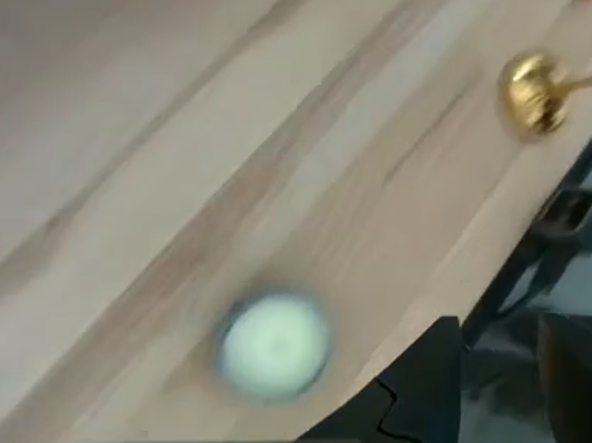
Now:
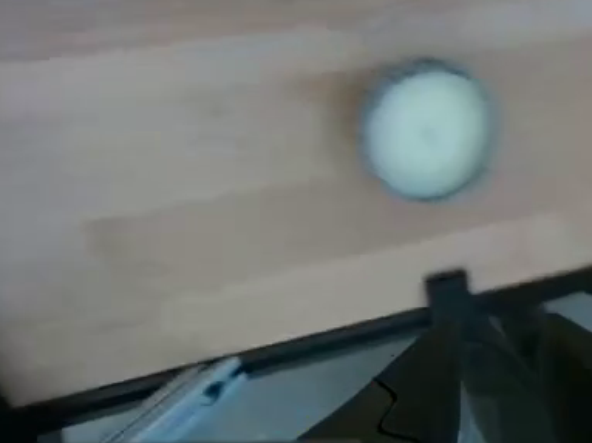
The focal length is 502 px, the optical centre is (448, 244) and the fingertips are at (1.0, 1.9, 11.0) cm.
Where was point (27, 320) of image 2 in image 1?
out of view
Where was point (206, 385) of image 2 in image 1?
out of view
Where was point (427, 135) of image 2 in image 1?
[279, 346]
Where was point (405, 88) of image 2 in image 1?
[246, 324]
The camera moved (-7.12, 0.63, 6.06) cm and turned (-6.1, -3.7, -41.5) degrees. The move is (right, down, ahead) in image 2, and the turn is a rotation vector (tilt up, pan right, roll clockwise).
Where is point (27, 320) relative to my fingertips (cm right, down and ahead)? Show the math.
In image 1: out of view, so can't triangulate
Depth ≈ 24.1 cm
Right of the camera ≈ -20.6 cm
Down from the camera ≈ 3.7 cm
Offset = (right, down, depth) - fingertips = (-20.6, 3.7, 24.1) - (1.0, 1.9, 11.0) = (-21.6, 1.8, 13.1) cm
Is that point where the fingertips would close? no
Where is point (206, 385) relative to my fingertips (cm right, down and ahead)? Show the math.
In image 1: out of view, so can't triangulate
Depth ≈ 26.9 cm
Right of the camera = (x - centre x) × depth / focal length = (206 - 448) × 26.9 / 502 = -13.0 cm
Down from the camera = (y - centre y) × depth / focal length = (385 - 244) × 26.9 / 502 = 7.6 cm
Offset = (right, down, depth) - fingertips = (-13.0, 7.6, 26.9) - (1.0, 1.9, 11.0) = (-14.0, 5.7, 15.9) cm
Is that point where the fingertips would close? no
